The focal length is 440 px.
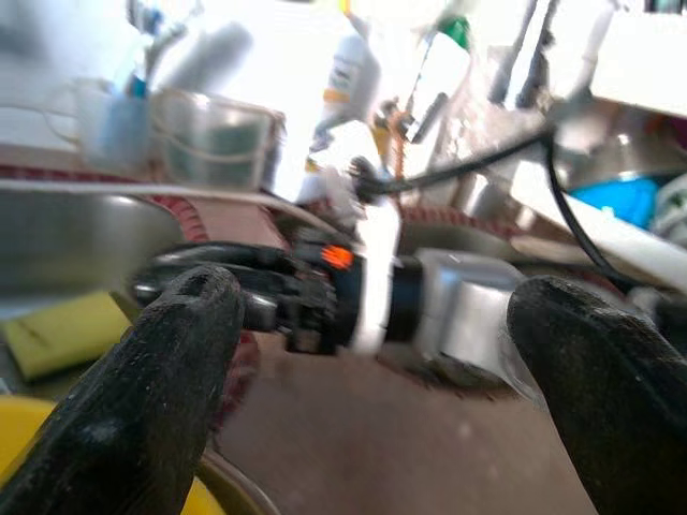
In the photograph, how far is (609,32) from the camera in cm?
56.8

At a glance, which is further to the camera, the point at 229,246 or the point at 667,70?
the point at 667,70

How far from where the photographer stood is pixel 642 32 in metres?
0.54

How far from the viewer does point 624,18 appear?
0.55 meters

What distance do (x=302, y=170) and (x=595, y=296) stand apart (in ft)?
1.40

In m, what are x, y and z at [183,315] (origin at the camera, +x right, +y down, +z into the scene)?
(-0.028, 0.011, 0.073)

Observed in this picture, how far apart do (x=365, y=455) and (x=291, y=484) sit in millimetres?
41

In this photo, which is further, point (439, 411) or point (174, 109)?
point (174, 109)

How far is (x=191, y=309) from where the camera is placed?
7.5 cm

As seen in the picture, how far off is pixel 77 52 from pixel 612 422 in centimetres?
52.6

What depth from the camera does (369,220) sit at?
0.658ft

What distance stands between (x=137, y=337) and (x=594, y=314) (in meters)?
0.08

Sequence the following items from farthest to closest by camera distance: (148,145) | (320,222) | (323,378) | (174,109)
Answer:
(320,222) → (148,145) → (174,109) → (323,378)

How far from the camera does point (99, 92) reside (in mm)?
401

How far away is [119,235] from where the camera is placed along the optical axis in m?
0.43

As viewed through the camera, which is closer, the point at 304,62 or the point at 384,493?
the point at 384,493

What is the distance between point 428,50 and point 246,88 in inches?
9.46

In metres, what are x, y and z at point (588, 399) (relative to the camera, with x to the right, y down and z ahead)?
(0.043, 0.026, 0.075)

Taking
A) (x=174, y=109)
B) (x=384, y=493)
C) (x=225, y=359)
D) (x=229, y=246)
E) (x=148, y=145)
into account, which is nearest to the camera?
(x=225, y=359)

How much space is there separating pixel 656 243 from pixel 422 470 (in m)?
0.46

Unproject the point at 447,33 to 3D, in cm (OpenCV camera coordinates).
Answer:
(12.9, -28.3, 55.2)

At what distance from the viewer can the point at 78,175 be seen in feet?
1.35

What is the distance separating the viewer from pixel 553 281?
0.315ft
